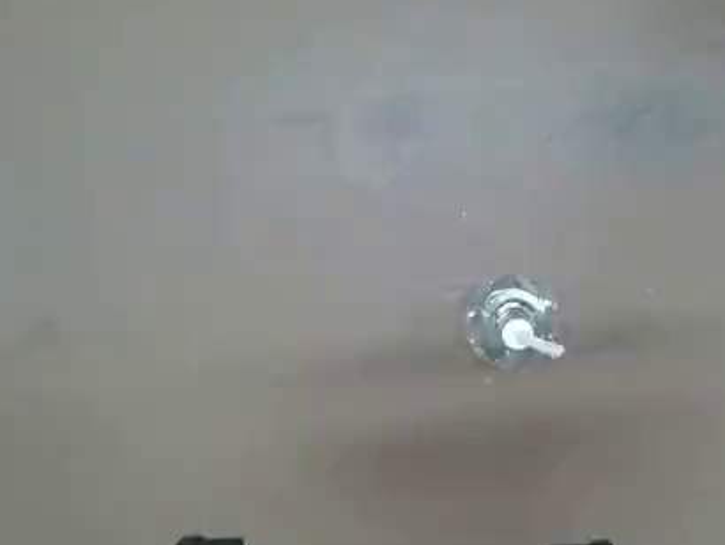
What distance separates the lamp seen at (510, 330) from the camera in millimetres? The depth is 508 mm.
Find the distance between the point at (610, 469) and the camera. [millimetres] It's roughly 590 mm from the lens.
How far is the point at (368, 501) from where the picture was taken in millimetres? Its depth is about 619 mm.
